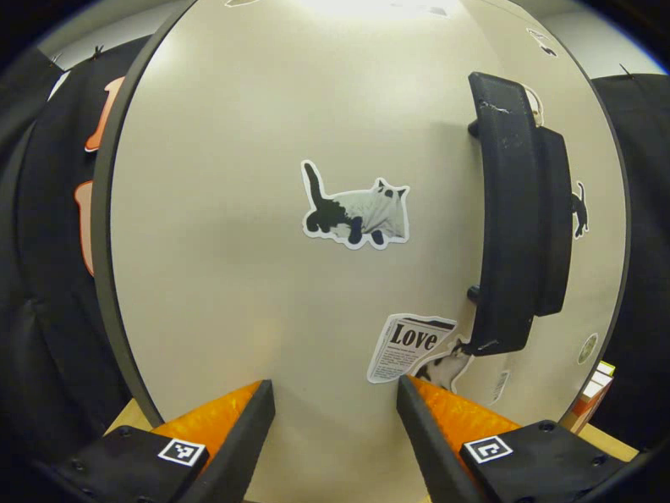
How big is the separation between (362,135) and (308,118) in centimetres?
3.0

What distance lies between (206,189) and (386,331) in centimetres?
13.3

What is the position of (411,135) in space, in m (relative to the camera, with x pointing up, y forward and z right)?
(0.072, 0.133, 0.042)

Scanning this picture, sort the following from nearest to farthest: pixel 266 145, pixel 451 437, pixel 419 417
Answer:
pixel 451 437 → pixel 419 417 → pixel 266 145

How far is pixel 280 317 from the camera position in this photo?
14.0 cm

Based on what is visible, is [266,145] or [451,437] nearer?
[451,437]

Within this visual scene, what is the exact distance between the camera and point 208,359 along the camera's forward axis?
0.460 ft

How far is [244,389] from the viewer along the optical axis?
5.04 inches

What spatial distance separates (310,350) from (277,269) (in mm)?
56

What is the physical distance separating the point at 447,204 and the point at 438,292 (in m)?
0.057

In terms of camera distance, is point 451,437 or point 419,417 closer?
point 451,437

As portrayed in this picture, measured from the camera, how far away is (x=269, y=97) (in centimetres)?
12.5

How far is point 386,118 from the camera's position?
0.130m

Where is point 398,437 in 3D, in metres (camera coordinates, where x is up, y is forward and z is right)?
(-0.162, 0.158, 0.050)

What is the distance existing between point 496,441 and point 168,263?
180 millimetres

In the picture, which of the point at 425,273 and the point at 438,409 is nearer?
the point at 438,409

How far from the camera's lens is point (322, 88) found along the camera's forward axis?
0.126 meters

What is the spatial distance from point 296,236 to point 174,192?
0.246 ft

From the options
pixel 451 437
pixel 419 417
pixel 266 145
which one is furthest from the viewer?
pixel 266 145

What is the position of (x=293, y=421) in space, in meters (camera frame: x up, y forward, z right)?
(-0.132, 0.150, -0.029)

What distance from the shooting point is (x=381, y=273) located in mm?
142

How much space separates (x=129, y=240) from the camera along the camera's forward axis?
12.8 centimetres

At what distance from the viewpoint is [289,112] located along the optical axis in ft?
0.416
